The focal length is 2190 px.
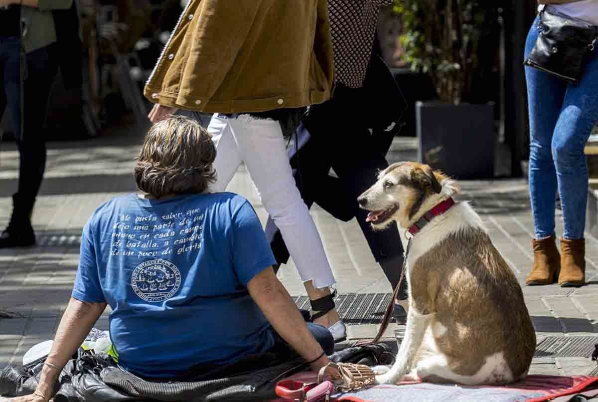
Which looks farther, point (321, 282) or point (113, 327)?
point (321, 282)

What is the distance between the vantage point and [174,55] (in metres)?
9.33

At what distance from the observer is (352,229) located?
14801mm

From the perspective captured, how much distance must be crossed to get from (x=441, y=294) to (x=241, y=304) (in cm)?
73

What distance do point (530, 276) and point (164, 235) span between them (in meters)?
4.30

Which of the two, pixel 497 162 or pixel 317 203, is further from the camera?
pixel 497 162

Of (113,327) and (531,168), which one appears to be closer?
(113,327)

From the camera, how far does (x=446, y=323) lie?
25.1 feet

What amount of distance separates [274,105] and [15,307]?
2.53 meters

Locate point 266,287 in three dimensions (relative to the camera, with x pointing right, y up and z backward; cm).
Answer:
(-11, -28, -725)

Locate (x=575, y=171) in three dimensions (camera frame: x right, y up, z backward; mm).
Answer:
(1380, 148, -10923)

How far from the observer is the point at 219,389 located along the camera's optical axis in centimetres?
732

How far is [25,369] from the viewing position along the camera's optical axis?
8.09 metres

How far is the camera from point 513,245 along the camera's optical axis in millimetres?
13444

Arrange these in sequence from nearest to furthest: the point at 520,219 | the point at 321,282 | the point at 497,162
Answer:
the point at 321,282 → the point at 520,219 → the point at 497,162

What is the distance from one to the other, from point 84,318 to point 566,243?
4.19 meters

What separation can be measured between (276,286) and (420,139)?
11.5 metres

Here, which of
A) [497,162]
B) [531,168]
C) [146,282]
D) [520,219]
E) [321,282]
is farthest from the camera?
[497,162]

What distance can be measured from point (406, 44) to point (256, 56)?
10.4 m

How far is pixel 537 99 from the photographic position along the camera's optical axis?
11.1 m

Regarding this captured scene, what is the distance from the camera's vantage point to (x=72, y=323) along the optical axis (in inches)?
295

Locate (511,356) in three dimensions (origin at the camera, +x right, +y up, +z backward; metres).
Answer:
(0.73, -0.53, -7.52)

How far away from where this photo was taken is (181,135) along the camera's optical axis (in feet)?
24.2
